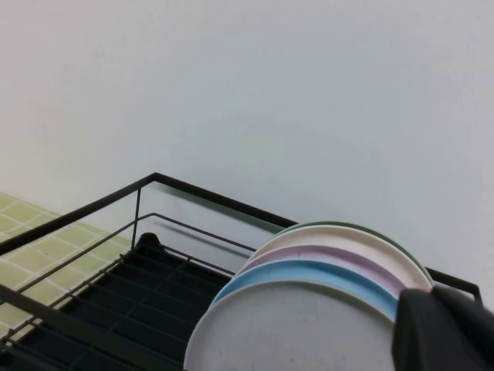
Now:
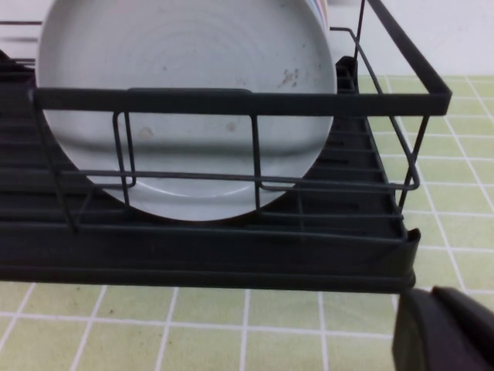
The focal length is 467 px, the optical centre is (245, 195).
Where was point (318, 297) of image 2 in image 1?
out of view
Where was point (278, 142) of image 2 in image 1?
out of view
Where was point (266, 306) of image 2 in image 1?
out of view
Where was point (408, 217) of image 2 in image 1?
out of view
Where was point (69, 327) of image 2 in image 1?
out of view
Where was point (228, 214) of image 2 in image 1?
out of view
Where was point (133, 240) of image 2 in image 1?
out of view
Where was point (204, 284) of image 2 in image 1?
out of view
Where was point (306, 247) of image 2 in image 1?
out of view
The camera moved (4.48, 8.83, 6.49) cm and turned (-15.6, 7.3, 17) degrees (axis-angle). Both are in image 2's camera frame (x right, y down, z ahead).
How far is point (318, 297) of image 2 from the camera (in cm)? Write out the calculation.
In image 1: out of view, so can't triangulate
Depth by eye ≈ 28.4 cm
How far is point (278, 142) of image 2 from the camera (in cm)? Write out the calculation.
In image 1: out of view, so can't triangulate
Depth by eye ≈ 29.9 cm
